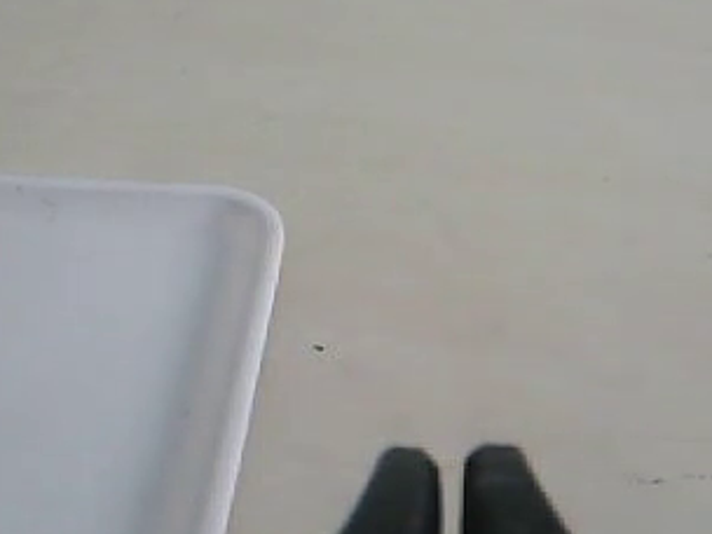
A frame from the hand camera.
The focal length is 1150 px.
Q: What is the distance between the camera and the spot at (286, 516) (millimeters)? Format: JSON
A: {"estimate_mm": 340}
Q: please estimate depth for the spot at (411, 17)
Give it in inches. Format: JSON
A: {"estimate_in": 23.1}
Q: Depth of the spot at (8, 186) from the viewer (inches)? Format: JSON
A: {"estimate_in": 17.9}
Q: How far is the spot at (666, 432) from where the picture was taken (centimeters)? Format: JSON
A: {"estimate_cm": 36.3}
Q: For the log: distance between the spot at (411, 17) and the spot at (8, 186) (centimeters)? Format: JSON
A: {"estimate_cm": 22.8}
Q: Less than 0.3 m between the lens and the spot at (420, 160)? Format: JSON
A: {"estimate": false}
